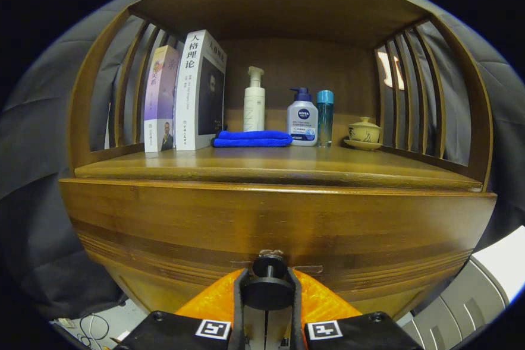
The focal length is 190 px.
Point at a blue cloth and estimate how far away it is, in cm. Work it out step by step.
Pixel: (251, 139)
Endpoints: (215, 139), (292, 139)
Apparent size = 292 - 215 = 77 px
Real size: about 13.3 cm
Distance from the camera = focal length * real size / apparent size = 190 * 13.3 / 77 = 32.8 cm
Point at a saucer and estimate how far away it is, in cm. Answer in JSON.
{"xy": [361, 145], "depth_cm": 37.4}
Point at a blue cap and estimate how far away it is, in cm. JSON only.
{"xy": [324, 97], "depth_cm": 35.1}
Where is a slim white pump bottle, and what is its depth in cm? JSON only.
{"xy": [253, 92], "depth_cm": 34.3}
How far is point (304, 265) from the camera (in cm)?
14.5
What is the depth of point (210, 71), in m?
0.292
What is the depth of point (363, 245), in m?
0.139
